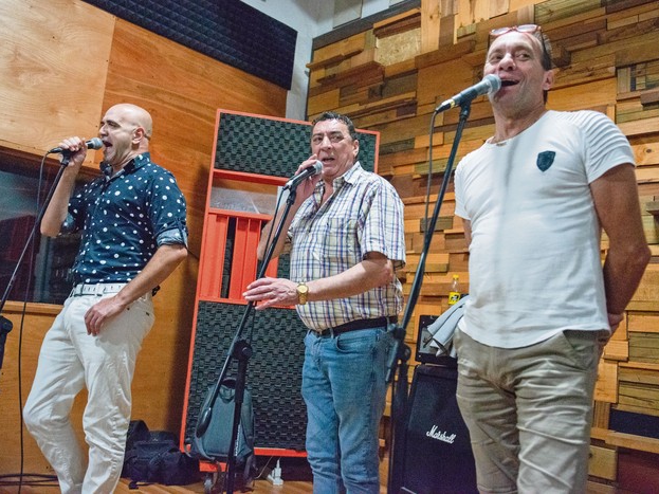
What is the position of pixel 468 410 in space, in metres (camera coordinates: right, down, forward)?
(0.32, 0.37, 1.32)

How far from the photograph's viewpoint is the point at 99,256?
214 centimetres

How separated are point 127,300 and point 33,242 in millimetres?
1712

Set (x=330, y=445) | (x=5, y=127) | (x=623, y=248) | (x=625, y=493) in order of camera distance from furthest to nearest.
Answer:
(x=5, y=127)
(x=625, y=493)
(x=330, y=445)
(x=623, y=248)

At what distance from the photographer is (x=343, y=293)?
64.7 inches

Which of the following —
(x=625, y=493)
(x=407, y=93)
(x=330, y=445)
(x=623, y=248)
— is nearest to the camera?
(x=623, y=248)

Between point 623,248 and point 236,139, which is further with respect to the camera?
point 236,139

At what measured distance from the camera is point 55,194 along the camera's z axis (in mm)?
2416

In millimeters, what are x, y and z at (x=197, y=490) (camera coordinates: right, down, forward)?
(-704, 1296, 3096)

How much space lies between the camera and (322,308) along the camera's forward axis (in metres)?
1.76

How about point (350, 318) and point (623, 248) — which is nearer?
point (623, 248)

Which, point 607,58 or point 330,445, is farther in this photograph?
point 607,58

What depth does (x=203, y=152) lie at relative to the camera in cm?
406

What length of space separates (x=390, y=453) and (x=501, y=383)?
298 millimetres

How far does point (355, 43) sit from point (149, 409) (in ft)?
9.66

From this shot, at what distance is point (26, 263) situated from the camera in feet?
11.1

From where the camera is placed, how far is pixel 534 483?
1.11 meters

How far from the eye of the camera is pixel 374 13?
430 cm

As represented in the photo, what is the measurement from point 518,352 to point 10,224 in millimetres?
3095

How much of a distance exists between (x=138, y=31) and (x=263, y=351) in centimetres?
223

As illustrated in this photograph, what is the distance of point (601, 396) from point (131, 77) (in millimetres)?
3284

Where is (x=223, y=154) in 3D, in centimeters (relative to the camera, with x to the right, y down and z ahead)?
(-65, -56, 356)

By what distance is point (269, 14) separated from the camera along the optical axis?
4496 millimetres
